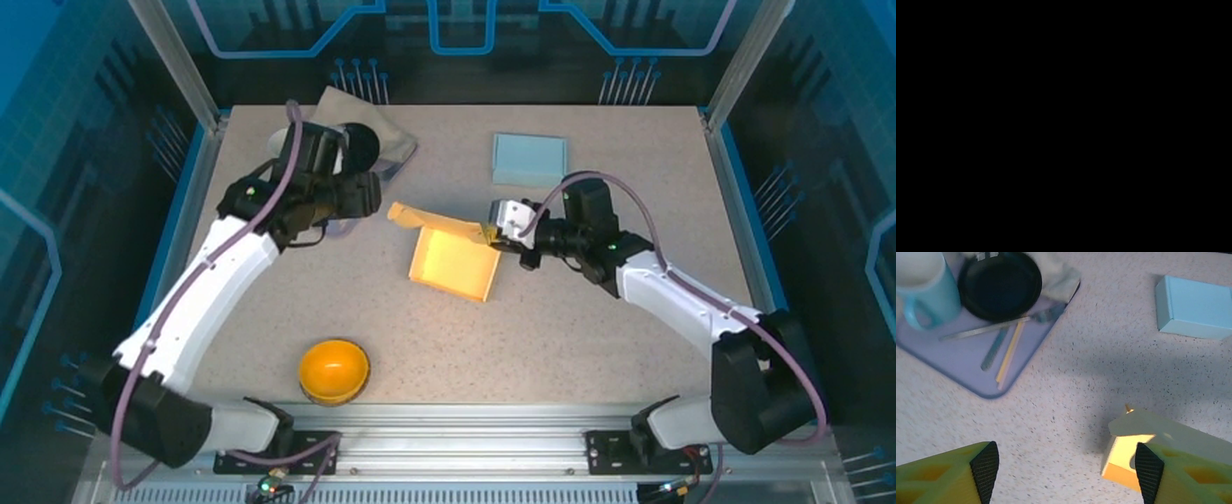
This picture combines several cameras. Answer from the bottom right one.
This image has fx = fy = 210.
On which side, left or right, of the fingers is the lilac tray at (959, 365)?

Left.

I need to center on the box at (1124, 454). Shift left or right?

Right.

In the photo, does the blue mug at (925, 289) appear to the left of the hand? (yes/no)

Yes.

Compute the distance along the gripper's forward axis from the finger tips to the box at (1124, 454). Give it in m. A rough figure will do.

About 0.17 m.

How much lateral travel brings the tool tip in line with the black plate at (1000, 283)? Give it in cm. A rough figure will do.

Left: 12 cm.

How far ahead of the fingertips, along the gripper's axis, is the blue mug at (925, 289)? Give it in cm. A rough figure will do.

About 21 cm.

